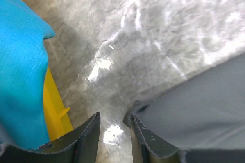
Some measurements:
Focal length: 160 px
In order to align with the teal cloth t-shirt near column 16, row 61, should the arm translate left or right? Left for the teal cloth t-shirt near column 16, row 61.
